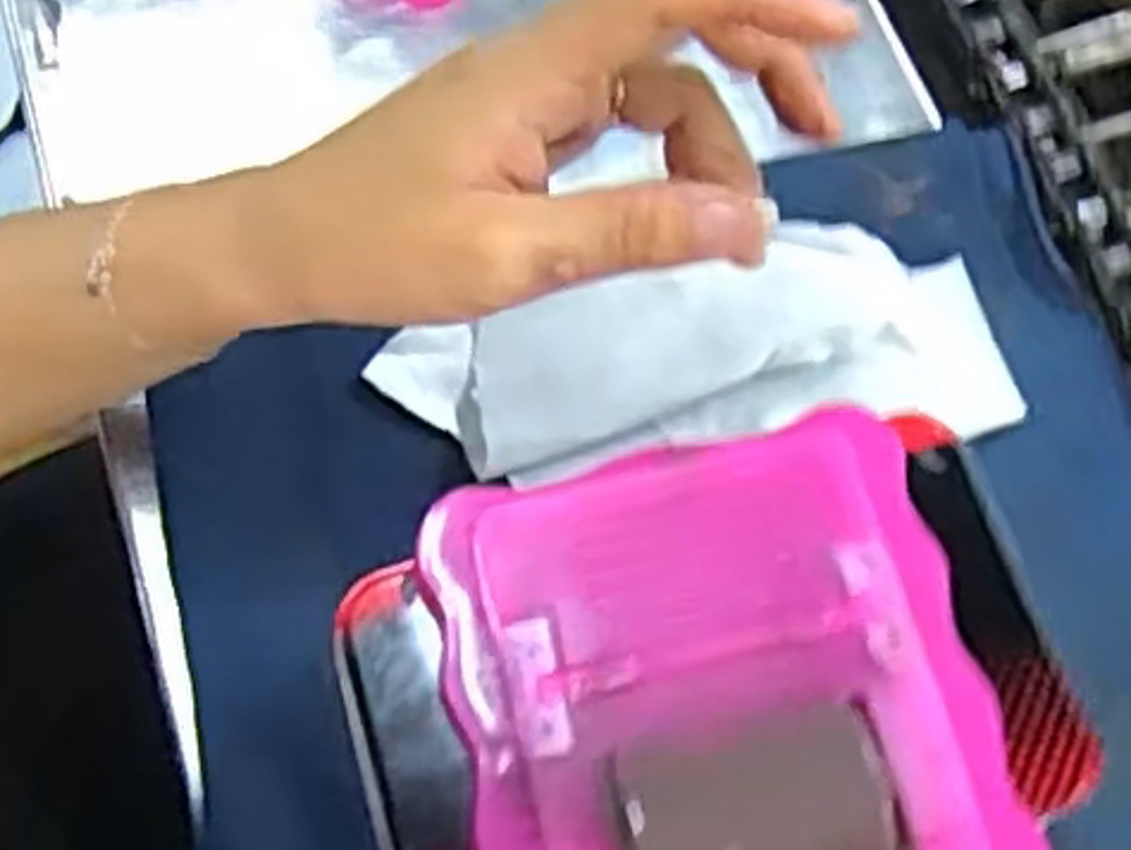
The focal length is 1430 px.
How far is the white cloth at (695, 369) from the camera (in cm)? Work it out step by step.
Edge pixels: (367, 382), (990, 321)
Physical size ≈ 19.2 cm
Size in the image = √((990 − 367)² + (382 − 321)²) = 626 px
Distance from the camera = focal length × physical size / size in the image = 1430 × 19.2 / 626 = 43.9 cm
